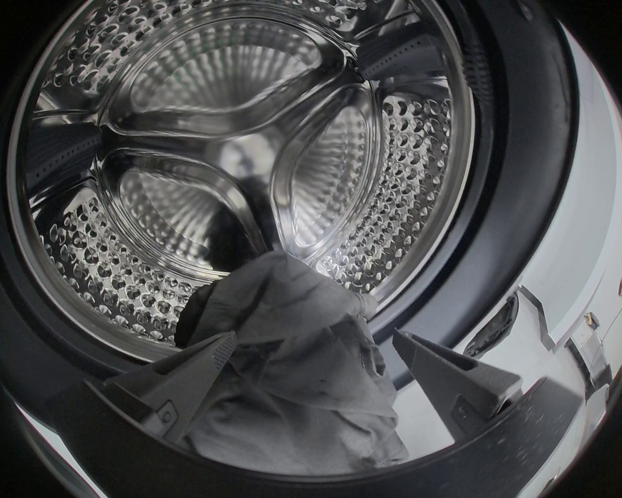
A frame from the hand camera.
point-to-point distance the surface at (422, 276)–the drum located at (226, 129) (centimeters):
29.2
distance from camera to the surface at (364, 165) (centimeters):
32.2
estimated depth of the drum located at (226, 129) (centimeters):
18.5
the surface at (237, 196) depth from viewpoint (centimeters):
25.0
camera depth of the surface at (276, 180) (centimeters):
25.4
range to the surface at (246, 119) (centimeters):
18.6
